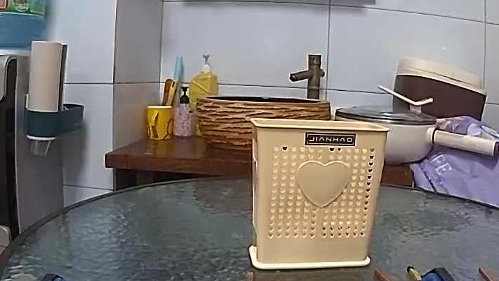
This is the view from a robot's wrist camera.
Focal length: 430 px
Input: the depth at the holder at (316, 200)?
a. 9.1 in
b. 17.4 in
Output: b
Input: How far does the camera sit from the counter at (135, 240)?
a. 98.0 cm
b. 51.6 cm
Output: b
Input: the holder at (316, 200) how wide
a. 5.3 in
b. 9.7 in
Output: a
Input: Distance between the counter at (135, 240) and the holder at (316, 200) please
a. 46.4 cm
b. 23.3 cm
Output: b
